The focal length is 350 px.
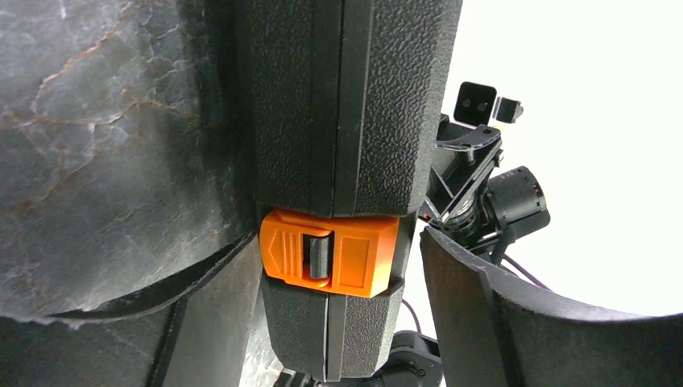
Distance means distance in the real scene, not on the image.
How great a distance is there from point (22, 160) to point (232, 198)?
0.314ft

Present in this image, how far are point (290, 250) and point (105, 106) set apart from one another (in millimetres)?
77

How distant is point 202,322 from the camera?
0.087 m

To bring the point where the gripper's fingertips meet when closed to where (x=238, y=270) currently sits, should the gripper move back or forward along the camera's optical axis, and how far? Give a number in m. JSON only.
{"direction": "back", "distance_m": 0.035}

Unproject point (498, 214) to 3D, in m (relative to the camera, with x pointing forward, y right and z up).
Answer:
(0.367, 0.159, -0.020)

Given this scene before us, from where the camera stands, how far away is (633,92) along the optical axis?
498mm

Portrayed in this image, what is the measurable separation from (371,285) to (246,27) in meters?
0.101

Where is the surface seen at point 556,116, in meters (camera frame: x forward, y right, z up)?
(0.536, 0.323, 0.122)

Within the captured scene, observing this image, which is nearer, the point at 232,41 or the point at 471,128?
the point at 232,41

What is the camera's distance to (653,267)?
580mm

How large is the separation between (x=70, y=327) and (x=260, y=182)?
88 mm

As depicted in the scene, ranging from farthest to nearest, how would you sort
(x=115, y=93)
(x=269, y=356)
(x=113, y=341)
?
(x=269, y=356), (x=115, y=93), (x=113, y=341)

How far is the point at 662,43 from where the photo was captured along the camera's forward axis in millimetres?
471

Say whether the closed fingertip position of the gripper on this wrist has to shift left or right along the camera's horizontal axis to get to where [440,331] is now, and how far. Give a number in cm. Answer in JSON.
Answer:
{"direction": "right", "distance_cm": 3.5}

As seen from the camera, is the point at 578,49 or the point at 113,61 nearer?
the point at 113,61

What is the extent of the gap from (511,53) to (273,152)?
20.53 inches

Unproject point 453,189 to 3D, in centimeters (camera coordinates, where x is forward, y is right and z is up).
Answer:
(29.5, 9.0, 0.5)

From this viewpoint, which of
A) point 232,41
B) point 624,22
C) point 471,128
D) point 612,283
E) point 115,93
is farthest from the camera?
point 612,283

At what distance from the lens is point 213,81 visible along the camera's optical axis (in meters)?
0.141

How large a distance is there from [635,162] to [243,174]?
0.608 m

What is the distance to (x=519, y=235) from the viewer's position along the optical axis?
36.8 cm

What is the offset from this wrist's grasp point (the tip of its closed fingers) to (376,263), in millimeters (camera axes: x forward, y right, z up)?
(-15, 13, -8)

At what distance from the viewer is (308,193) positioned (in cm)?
12.7

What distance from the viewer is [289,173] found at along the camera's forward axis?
126 millimetres

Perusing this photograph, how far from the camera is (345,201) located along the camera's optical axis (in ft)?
0.414

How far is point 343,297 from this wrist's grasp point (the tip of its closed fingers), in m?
0.027
